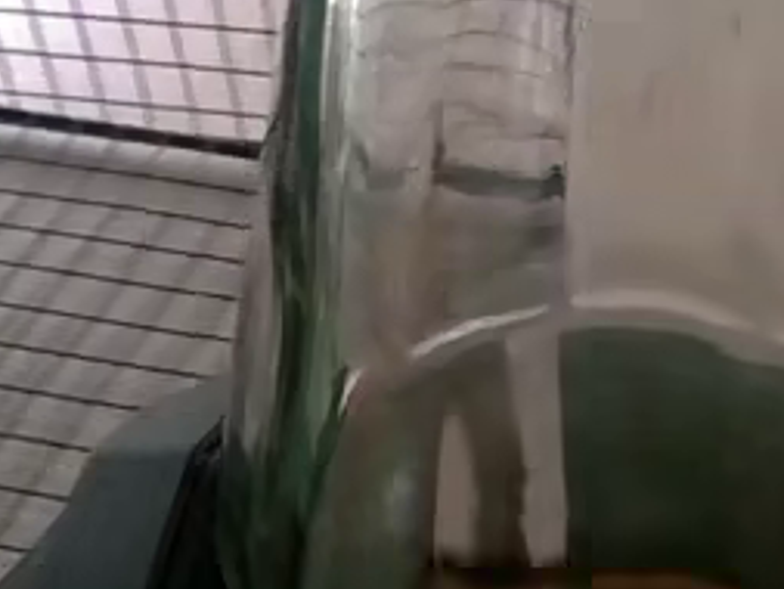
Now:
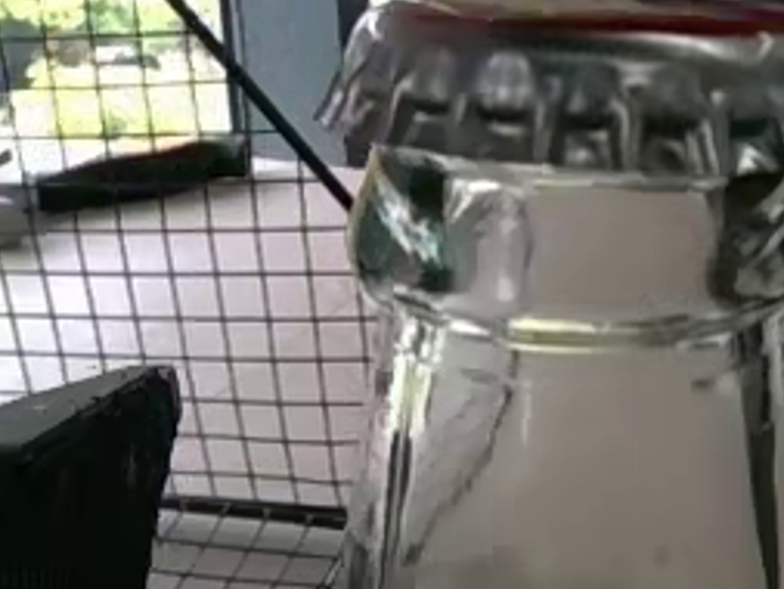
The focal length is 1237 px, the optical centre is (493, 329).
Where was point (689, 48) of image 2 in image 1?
moved
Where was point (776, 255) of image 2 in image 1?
moved
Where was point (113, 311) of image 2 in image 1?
out of view
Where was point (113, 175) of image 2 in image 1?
out of view
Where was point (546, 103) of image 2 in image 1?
moved
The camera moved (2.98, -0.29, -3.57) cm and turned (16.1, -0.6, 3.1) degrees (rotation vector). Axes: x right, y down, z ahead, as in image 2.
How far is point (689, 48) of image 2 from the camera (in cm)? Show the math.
Same point in image 1: it moved, so can't triangulate
Depth by eye ≈ 8.0 cm
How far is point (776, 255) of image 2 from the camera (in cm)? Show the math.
Same point in image 1: it moved, so can't triangulate
Depth by eye ≈ 8.4 cm
